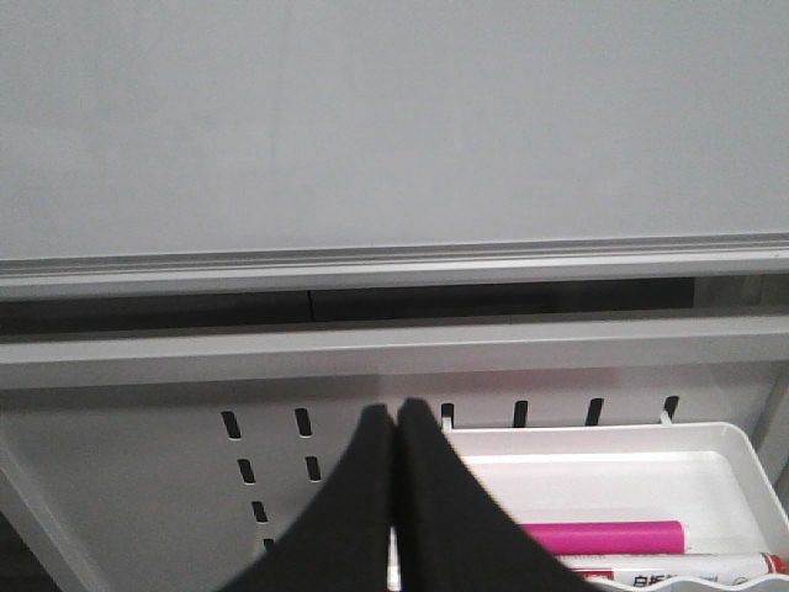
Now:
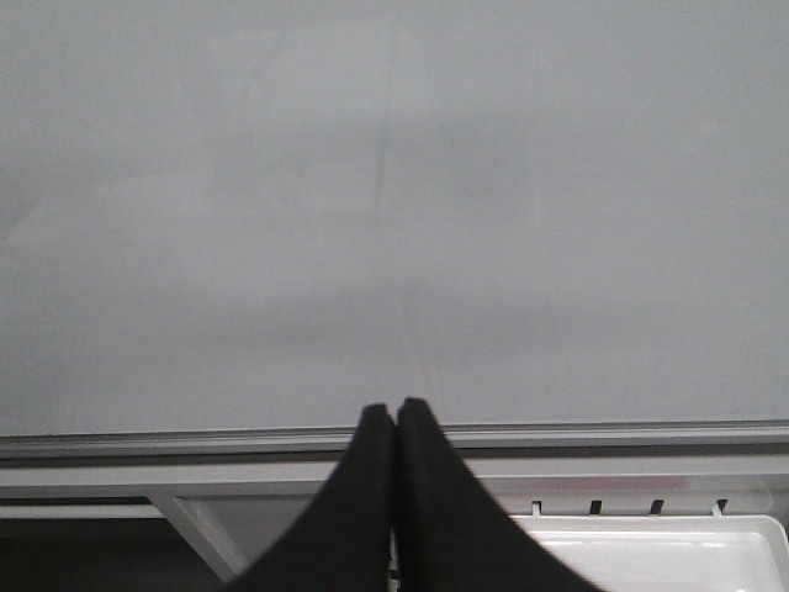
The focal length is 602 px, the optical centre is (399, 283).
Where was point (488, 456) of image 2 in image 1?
[384, 321]
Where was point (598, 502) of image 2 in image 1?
[523, 403]
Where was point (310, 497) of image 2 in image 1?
[150, 403]
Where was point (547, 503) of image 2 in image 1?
[462, 408]
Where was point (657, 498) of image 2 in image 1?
[595, 396]
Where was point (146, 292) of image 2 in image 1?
out of view
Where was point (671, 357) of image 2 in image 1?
[614, 124]
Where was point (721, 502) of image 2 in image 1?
[672, 401]
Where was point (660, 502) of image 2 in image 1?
[598, 402]
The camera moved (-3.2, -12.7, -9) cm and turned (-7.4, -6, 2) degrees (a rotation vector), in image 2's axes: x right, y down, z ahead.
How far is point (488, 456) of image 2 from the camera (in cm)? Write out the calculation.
Match in image 1: (384, 321)
Lens distortion: small
Corrected for the turn = (384, 321) rotated by (7.4, 6, -2) degrees = (447, 242)
Shift in y = 242 - 456 = -214 px
Pixels from centre = 242 - 283 = -41 px
Depth = (focal length * move down - pixels from centre * move ahead) / shift = (602 * (-12.7) - (-41) * (-9)) / (-214) = (-7645.4 - 369) / (-214) = -8014.4 / (-214) = 37.5 cm
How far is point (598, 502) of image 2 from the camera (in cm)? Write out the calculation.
Match in image 1: (523, 403)
Lens distortion: small
Corrected for the turn = (523, 403) rotated by (7.4, 6, -2) degrees = (591, 320)
Shift in y = 320 - 502 = -182 px
Pixels from centre = 320 - 283 = 37 px
Depth = (focal length * move down - pixels from centre * move ahead) / shift = (602 * (-12.7) - 37 * (-9)) / (-182) = (-7645.4 - (-333)) / (-182) = -7312.4 / (-182) = 40.2 cm
